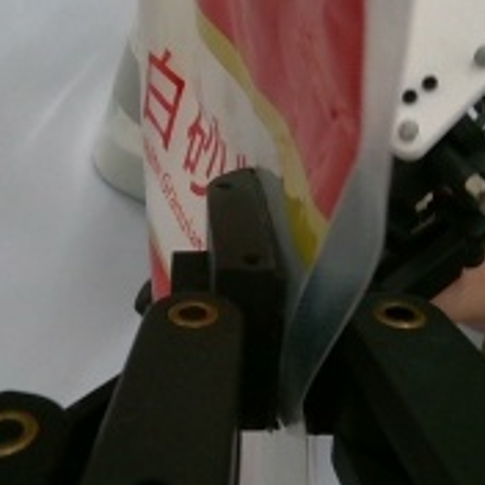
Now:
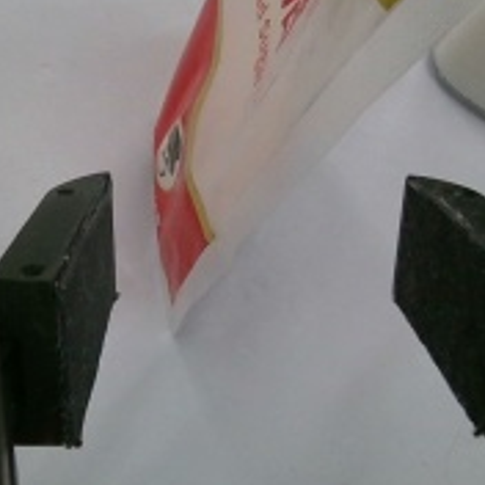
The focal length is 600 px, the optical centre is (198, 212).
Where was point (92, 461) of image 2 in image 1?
out of view
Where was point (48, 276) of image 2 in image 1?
on the gripper
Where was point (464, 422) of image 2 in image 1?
hidden
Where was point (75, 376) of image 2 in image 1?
on the gripper
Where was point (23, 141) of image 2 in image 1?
out of view
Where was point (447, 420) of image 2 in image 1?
hidden
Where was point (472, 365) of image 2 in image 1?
on the gripper
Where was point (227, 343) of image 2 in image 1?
out of view
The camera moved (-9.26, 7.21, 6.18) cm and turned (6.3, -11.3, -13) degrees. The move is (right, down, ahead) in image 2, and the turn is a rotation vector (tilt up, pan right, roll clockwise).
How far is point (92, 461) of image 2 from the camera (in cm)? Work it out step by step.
Same point in image 1: out of view, so can't triangulate
Depth by eye: about 16.8 cm
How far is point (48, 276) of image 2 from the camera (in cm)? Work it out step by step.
Same point in image 1: it moves with the camera, so can't triangulate
Depth by eye: about 7.4 cm
